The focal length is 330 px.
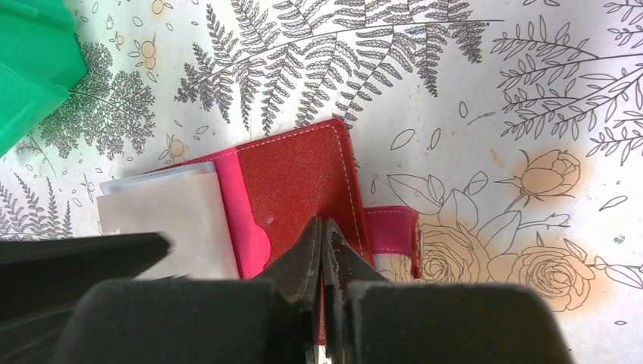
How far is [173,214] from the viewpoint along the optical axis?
0.542ft

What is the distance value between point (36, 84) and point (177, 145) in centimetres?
7.6

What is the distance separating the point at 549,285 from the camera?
124 millimetres

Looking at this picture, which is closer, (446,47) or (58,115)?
(446,47)

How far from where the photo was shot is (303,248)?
0.10m

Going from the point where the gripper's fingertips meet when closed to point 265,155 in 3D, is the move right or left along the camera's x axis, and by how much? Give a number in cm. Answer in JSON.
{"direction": "left", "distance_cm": 2.9}

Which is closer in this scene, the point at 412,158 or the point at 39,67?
the point at 412,158

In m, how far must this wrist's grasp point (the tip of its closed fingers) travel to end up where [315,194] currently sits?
0.02

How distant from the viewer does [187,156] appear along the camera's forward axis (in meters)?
0.19

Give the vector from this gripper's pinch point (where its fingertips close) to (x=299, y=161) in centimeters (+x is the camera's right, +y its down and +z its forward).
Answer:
(-1.1, -3.0, 0.7)

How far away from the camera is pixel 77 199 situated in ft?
0.76

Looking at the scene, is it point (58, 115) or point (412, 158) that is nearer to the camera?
point (412, 158)

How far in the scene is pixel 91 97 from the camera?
0.699ft

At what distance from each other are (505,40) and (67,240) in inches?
7.16

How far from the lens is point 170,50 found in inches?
7.20

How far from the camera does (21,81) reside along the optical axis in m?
0.17

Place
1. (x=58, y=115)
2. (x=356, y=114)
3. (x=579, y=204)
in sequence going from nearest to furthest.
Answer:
(x=579, y=204) → (x=356, y=114) → (x=58, y=115)

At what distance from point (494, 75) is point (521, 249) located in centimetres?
6.7

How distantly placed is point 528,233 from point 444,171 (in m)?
0.04

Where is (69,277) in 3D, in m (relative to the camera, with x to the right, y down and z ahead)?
(-0.098, 0.035, 0.124)

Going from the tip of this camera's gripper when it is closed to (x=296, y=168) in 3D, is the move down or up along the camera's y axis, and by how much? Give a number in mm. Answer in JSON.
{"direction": "up", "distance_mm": 26}

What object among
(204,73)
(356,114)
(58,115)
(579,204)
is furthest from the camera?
(58,115)

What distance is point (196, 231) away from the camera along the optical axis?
166 mm

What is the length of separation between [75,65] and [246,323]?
24.3 centimetres

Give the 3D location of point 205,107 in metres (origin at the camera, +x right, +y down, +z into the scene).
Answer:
(-0.065, -0.043, 0.178)

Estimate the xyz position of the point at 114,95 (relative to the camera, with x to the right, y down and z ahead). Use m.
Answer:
(-0.132, -0.057, 0.204)

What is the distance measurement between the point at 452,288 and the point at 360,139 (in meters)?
0.12
